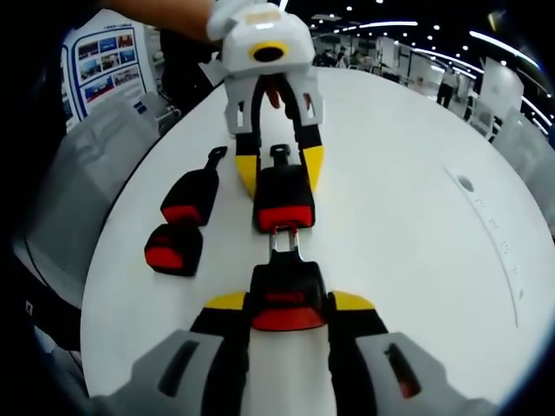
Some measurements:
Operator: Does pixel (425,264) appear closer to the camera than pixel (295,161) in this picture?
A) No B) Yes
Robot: B
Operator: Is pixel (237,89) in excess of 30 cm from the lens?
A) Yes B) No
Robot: B
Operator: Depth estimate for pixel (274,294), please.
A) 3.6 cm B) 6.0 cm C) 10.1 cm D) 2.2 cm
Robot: C
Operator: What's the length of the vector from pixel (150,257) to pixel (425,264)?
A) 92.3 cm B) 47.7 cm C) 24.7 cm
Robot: C
